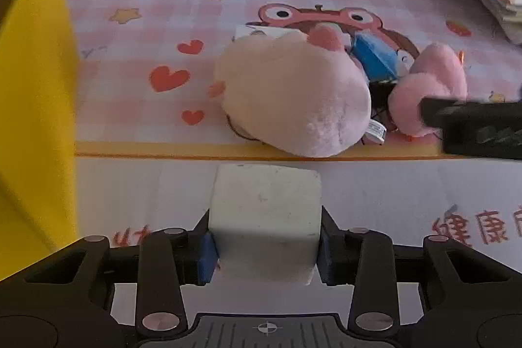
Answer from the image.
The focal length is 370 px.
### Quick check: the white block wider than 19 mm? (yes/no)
yes

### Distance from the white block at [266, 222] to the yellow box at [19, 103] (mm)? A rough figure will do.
120 mm

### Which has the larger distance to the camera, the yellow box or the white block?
the yellow box

